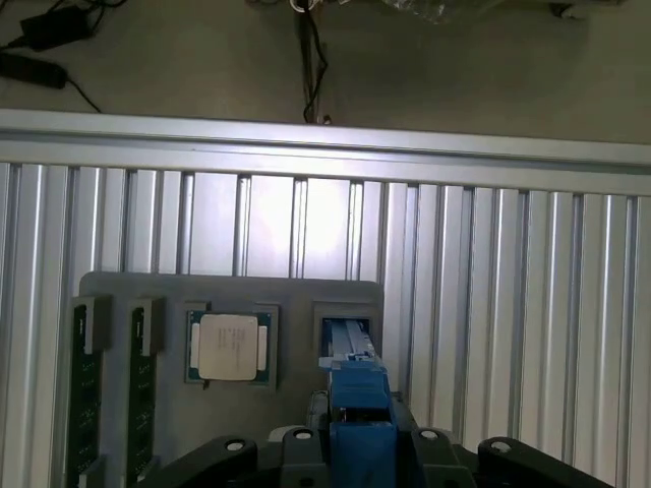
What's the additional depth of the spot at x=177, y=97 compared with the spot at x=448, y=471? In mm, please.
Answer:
1024 mm
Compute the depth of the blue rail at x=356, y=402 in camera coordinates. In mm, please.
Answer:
113 mm
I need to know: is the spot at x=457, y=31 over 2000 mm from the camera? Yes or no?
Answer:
No
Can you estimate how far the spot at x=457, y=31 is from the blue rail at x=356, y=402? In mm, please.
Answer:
1284 mm
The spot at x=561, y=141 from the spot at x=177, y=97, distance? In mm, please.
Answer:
1063 mm
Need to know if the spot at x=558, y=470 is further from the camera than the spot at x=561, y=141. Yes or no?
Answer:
No
